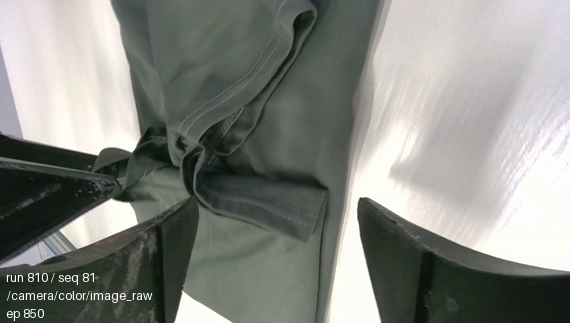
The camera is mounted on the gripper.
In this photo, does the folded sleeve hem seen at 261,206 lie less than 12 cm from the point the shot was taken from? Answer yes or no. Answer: no
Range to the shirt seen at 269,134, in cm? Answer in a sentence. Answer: The z-distance from the camera to the shirt seen at 269,134 is 19.6 cm.
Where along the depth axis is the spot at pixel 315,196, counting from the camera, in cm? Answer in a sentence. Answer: Relative to the camera, the spot at pixel 315,196 sits at a depth of 18.3 cm.
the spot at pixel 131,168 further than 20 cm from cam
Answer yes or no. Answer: yes
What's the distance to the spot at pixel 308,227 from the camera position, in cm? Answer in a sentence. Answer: The camera sees the spot at pixel 308,227 at a depth of 18.2 cm.
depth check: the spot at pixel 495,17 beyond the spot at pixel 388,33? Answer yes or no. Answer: no
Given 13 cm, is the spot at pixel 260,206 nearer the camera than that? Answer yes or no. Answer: no
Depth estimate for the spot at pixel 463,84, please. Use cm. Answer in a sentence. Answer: The range from the camera to the spot at pixel 463,84 is 13.3 cm.
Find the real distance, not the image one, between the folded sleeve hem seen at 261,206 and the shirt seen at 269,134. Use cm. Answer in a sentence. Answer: The shirt seen at 269,134 lies at a distance from the folded sleeve hem seen at 261,206 of about 4.8 cm.
